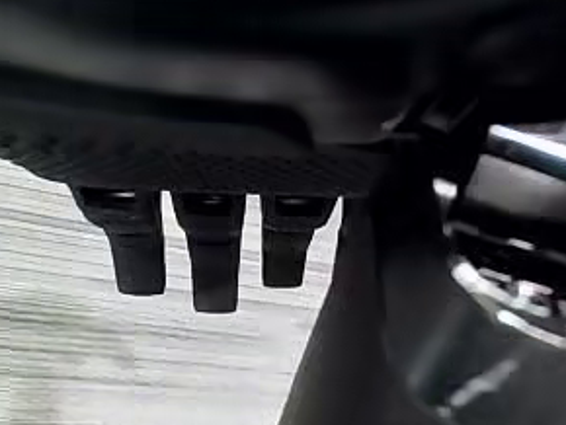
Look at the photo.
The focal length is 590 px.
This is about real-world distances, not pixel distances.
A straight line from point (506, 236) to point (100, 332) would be 0.53 metres long.
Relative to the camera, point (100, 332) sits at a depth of 0.56 metres.
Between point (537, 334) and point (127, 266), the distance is 0.11 metres.
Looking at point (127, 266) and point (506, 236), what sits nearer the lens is point (506, 236).
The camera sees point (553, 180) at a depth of 0.08 metres.
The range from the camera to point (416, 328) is 0.07 metres.
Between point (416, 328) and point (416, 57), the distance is 0.03 metres.
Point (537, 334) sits 0.07 metres from the camera.
